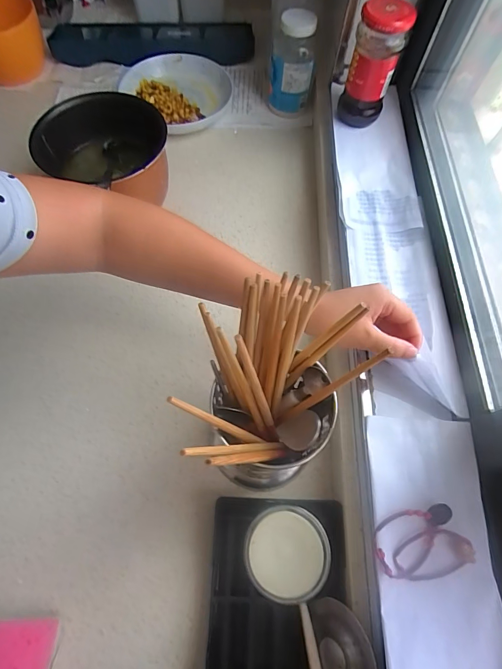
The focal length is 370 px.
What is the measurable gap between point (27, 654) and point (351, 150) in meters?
0.681

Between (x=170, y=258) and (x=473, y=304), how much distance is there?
316mm

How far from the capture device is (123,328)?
0.493 m

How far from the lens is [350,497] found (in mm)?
371

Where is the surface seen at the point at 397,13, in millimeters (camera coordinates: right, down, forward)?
(176, -386, 441)

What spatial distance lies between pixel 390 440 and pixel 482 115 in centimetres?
63.7

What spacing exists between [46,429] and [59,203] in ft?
0.888

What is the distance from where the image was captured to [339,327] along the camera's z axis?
0.867ft

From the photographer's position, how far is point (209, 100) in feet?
2.176

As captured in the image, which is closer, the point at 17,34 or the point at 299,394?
the point at 299,394

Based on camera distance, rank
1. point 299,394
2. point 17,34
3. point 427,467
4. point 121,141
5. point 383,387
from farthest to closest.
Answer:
point 17,34, point 121,141, point 383,387, point 427,467, point 299,394

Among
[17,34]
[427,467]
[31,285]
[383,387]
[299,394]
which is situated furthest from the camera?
[17,34]

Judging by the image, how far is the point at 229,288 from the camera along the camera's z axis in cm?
35.4

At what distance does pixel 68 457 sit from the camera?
42.2cm

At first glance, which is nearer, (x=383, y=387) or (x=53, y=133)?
(x=383, y=387)

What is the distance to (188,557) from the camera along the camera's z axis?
15.36 inches

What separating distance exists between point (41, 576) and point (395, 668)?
13.35 inches

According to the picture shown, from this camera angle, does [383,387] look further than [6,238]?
Yes

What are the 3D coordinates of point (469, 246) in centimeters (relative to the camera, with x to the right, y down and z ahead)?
(24.4, -9.8, 40.8)

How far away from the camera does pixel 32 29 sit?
624mm

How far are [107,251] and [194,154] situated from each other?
38.9 cm

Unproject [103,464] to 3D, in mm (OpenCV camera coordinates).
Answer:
(-169, 149, 420)

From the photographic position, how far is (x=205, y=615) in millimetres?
368
